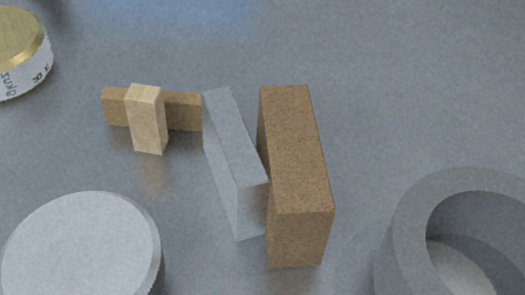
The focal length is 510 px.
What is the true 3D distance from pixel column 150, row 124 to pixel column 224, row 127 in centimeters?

6 centimetres

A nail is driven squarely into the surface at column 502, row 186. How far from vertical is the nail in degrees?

1°

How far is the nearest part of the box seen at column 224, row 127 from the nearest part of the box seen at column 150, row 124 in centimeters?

3 centimetres

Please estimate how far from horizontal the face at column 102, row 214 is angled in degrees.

0°

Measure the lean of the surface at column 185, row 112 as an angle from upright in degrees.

0°

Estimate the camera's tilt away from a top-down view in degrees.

39°

